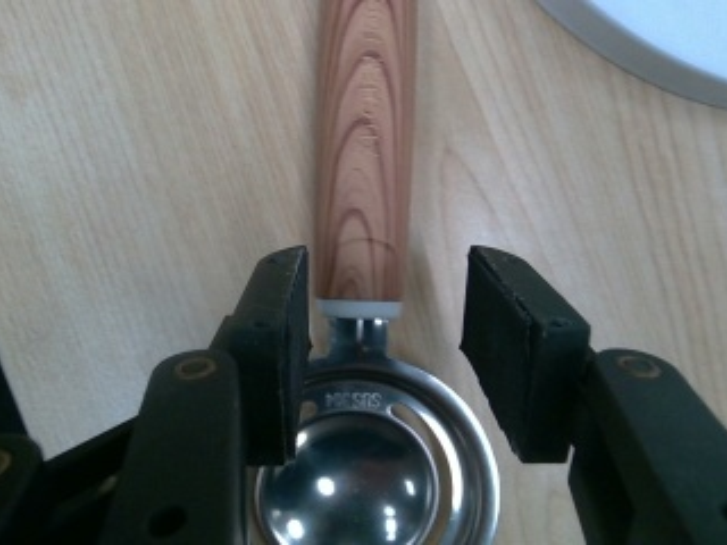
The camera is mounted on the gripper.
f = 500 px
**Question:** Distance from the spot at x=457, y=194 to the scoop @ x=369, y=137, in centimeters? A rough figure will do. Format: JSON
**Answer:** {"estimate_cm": 3}

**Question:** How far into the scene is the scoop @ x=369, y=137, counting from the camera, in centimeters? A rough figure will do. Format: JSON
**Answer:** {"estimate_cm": 11}

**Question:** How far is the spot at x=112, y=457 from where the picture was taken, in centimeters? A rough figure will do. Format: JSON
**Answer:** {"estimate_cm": 6}

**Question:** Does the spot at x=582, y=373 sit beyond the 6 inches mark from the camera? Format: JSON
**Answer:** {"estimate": false}

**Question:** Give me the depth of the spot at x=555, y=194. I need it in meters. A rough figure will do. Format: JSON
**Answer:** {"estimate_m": 0.13}

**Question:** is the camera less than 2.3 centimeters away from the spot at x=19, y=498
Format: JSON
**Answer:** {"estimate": false}

